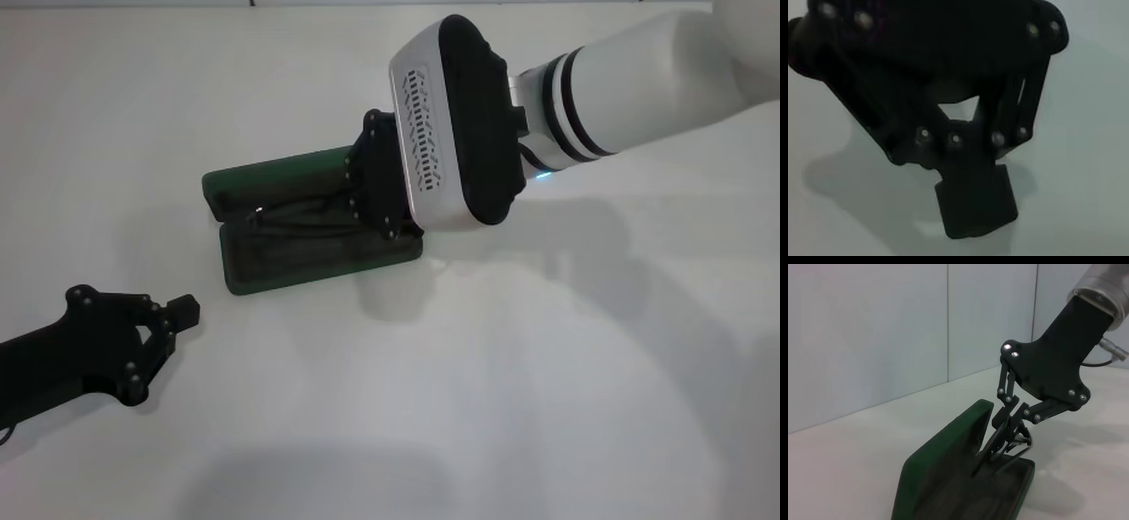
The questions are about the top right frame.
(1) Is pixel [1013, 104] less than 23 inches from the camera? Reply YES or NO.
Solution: YES.
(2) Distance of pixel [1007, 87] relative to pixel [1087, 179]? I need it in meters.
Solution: 0.166 meters.
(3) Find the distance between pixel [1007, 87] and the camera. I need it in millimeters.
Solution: 255 millimeters.
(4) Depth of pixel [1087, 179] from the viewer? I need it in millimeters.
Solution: 408 millimeters.
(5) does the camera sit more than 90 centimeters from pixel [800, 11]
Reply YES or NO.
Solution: NO.
